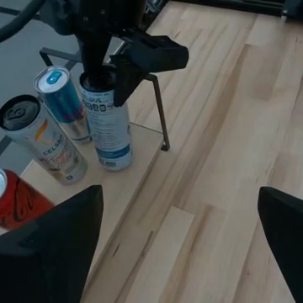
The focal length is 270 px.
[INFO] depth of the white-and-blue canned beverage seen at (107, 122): 35.8 centimeters
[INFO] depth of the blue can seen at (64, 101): 39.5 centimeters
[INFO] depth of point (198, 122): 52.9 centimeters
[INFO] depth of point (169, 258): 40.9 centimeters
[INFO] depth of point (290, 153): 46.5 centimeters
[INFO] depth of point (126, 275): 40.7 centimeters
